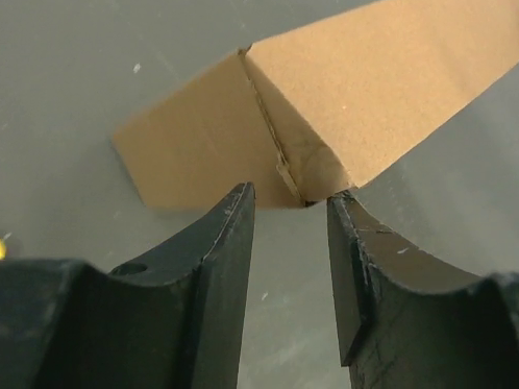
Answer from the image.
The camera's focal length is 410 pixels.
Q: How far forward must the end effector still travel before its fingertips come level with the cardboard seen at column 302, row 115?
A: roughly 1.2 cm
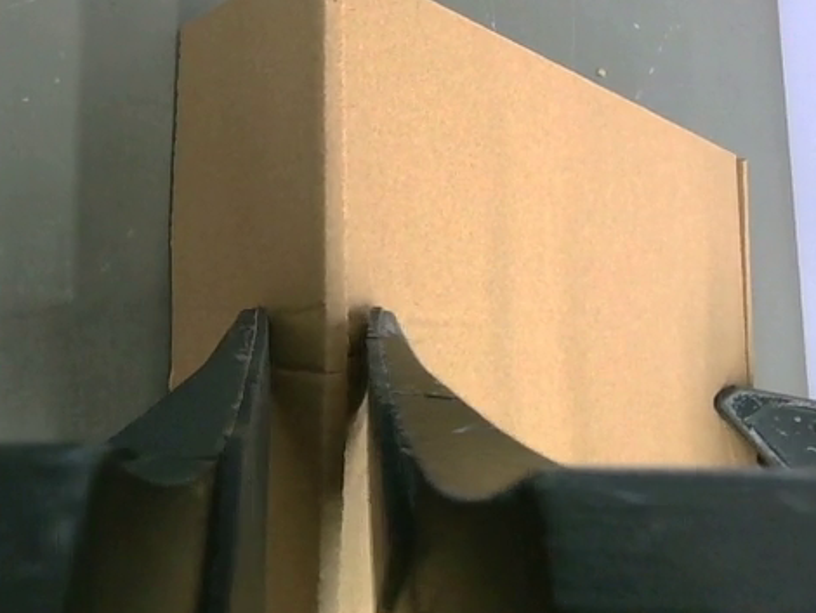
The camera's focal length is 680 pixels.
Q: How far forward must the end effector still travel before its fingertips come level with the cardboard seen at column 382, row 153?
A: roughly 3.3 cm
